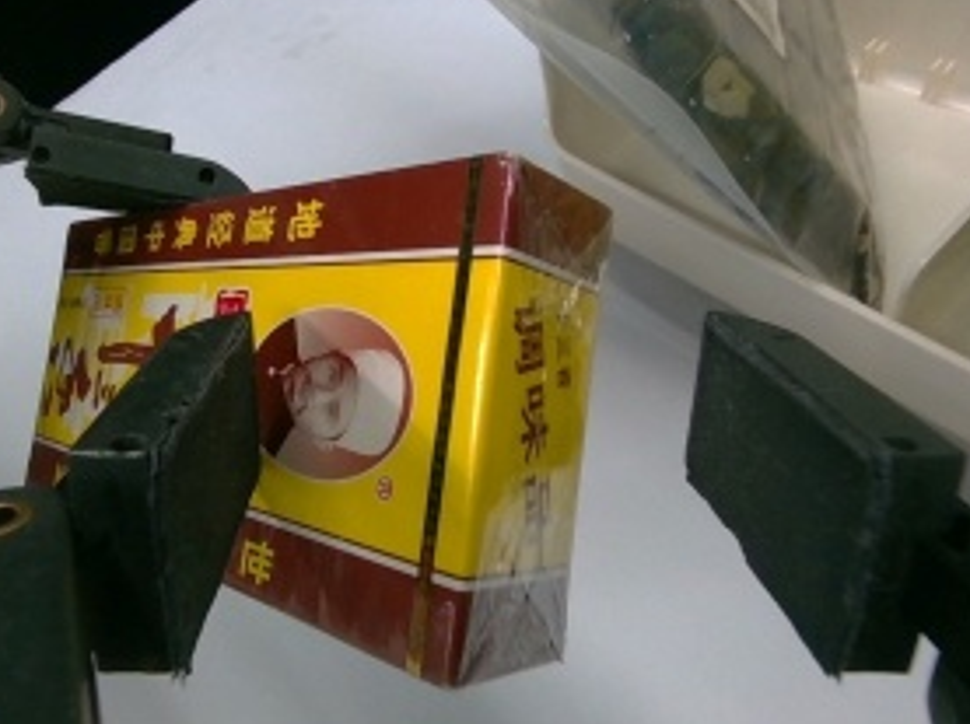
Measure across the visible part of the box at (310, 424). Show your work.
Real size: about 4.9 cm
Edges: (289, 614), (338, 180)
Apparent size = sqrt((338 - 289)^2 + (614 - 180)^2) = 437 px
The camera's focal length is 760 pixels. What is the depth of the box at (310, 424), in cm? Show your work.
Distance = focal length * real size / apparent size = 760 * 4.9 / 437 = 8.5 cm
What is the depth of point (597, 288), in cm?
8.4
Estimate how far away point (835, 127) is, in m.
0.211
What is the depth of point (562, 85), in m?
0.278
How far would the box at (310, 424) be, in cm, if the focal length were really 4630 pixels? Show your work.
Distance = focal length * real size / apparent size = 4630 * 4.9 / 437 = 51.9 cm
